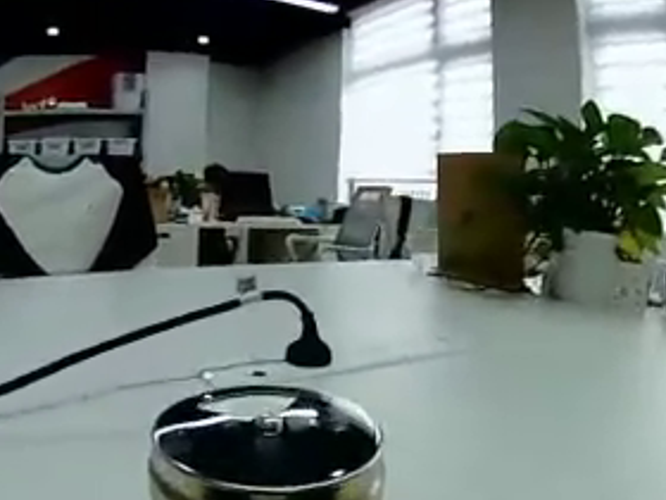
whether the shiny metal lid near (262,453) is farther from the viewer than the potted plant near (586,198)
Nope
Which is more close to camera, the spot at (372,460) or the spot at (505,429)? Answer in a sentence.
Between the spot at (505,429) and the spot at (372,460), the nearer to the camera turns out to be the spot at (372,460).
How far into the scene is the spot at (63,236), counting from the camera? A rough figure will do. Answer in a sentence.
From the viewpoint of this photo, the spot at (63,236) is 0.96m away.
